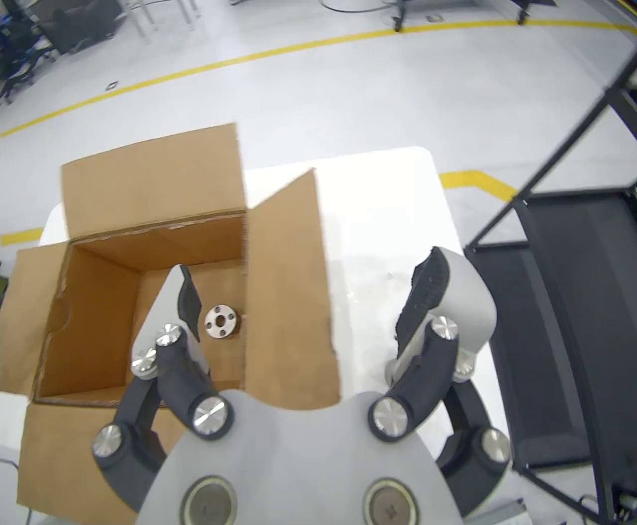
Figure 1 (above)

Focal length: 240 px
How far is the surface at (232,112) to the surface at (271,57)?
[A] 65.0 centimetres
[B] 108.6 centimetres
[A] 65.0 centimetres
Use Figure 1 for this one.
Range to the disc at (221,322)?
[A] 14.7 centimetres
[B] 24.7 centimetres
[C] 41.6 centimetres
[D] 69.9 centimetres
[C] 41.6 centimetres
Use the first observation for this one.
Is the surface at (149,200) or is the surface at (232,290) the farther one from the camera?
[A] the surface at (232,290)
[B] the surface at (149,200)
[A] the surface at (232,290)
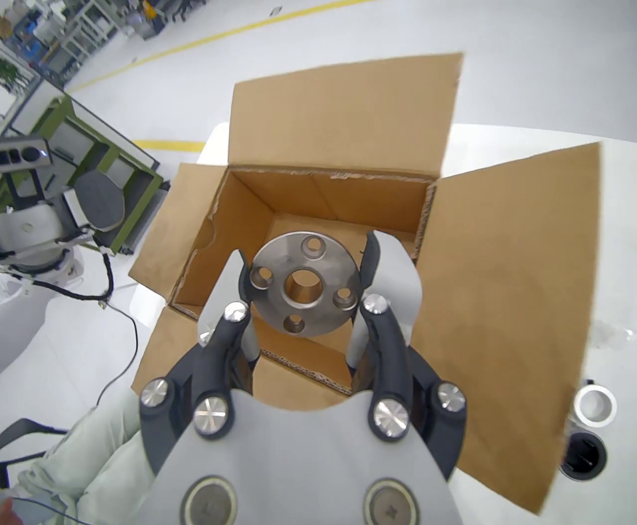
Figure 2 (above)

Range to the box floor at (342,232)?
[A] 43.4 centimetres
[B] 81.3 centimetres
[A] 43.4 centimetres
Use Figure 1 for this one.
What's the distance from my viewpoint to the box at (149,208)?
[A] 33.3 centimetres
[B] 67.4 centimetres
[A] 33.3 centimetres
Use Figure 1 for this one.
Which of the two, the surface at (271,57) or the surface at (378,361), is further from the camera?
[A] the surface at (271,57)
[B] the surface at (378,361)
[A] the surface at (271,57)
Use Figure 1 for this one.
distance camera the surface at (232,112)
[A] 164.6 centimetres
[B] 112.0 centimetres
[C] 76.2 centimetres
[A] 164.6 centimetres
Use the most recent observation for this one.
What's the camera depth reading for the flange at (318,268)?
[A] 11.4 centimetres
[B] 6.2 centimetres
[A] 11.4 centimetres
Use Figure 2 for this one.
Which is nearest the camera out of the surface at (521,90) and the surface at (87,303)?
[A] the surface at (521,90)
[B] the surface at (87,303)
[A] the surface at (521,90)
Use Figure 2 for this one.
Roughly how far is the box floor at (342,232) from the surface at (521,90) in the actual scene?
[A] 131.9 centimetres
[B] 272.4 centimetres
[A] 131.9 centimetres
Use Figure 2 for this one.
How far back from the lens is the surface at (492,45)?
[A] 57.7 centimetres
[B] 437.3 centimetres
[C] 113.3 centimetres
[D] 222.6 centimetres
[C] 113.3 centimetres
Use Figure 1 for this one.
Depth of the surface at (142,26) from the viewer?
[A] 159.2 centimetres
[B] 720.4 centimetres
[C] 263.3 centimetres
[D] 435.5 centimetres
[C] 263.3 centimetres
